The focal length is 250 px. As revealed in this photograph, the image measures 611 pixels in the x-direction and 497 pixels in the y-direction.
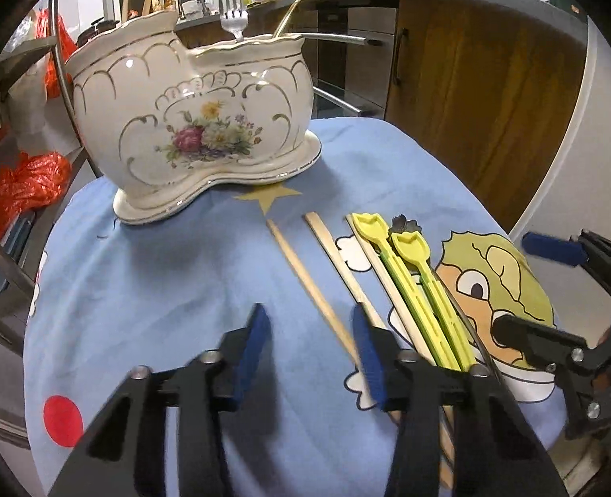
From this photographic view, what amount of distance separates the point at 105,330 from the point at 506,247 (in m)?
0.300

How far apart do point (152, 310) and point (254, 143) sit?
12.4 cm

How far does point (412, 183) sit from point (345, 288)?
0.124m

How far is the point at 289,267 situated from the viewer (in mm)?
146

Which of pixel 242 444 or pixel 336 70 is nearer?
pixel 242 444

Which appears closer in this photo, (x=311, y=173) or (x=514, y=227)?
(x=311, y=173)

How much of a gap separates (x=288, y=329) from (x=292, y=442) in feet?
0.191

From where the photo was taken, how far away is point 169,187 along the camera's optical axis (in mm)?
151

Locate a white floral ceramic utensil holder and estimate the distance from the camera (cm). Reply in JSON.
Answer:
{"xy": [190, 122], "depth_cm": 12.3}

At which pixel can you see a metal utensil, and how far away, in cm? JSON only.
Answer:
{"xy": [405, 225], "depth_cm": 15.9}

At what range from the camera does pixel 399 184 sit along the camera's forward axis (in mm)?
196

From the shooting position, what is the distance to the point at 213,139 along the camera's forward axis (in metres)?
0.139

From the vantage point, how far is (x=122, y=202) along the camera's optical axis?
15.8cm

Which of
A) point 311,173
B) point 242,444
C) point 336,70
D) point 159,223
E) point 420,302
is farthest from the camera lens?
point 336,70

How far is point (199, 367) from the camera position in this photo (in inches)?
2.75

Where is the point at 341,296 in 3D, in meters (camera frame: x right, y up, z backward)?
(0.020, -0.027, -0.133)

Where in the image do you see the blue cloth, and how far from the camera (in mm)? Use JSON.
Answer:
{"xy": [171, 277], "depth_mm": 139}

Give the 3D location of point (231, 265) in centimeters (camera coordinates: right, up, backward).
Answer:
(-4.6, -1.0, -14.6)

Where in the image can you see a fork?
[233, 18]

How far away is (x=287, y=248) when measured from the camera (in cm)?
15.4

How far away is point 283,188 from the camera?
0.194 m
